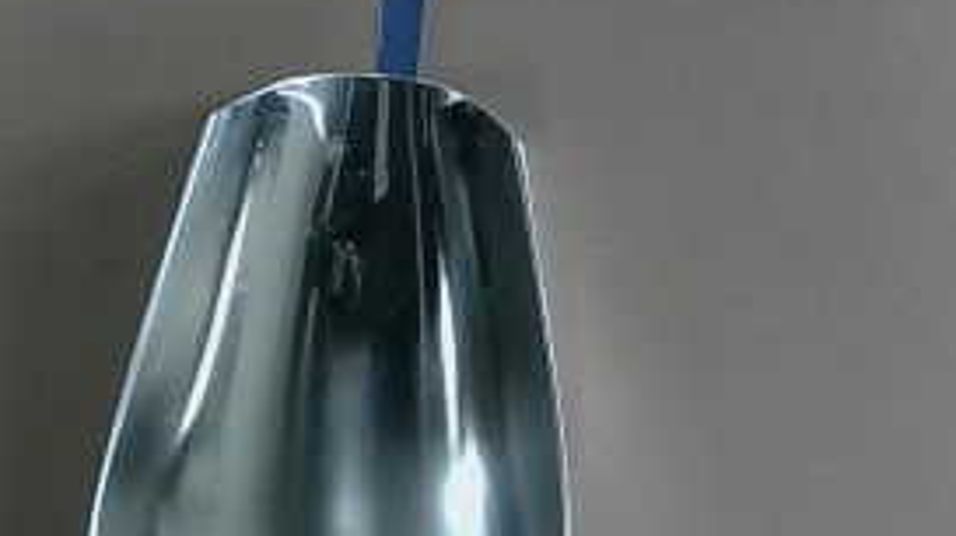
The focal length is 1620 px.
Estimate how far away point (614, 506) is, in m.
0.362
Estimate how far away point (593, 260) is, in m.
0.366
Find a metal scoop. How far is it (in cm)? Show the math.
Position in the image: (327, 523)
Edges: (103, 474), (562, 474)
Apparent size = 562 - 103 = 459 px
Actual size ~ 9.7 cm
Distance from the camera = focal length * actual size / apparent size = 1620 * 9.7 / 459 = 34.2 cm
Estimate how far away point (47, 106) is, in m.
0.380
